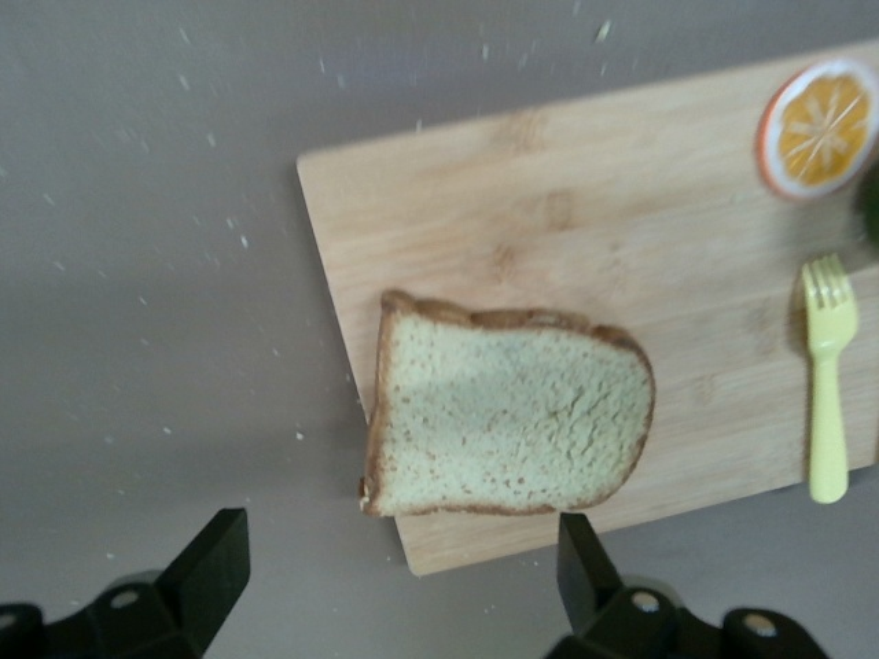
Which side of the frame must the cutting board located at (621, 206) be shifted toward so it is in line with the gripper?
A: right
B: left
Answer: B: left
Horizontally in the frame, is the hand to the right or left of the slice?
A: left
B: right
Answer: A: left
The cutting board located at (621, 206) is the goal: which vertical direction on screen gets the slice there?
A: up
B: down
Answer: A: up
